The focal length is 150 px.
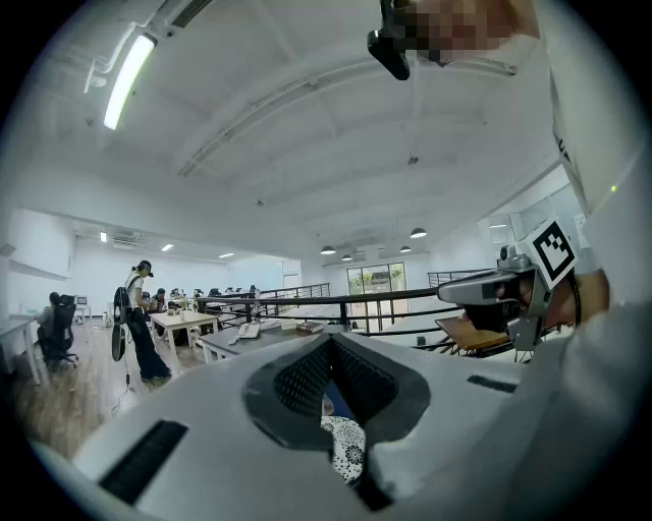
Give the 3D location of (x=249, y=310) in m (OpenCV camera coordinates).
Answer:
(-1.129, 0.754, 2.038)

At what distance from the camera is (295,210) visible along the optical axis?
5064mm

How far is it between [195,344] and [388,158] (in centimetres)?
581.6

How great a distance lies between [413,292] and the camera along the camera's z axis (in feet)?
4.50

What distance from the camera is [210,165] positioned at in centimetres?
242.0

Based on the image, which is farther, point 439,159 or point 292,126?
point 439,159

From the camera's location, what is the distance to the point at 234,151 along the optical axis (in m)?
2.28

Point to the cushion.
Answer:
[347, 449]

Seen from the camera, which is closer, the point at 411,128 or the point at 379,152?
the point at 411,128

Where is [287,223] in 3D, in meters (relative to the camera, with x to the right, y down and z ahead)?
(-1.501, -1.373, 5.722)

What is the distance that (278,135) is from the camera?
218.7 centimetres

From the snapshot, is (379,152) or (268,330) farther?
(379,152)

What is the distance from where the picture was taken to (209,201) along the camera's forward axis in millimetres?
2869

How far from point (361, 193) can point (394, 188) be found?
1.01 meters

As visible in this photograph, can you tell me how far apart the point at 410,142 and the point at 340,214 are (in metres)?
3.35

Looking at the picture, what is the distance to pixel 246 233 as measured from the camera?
3928 mm

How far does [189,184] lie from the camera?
2394 mm

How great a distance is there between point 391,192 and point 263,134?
3.76m
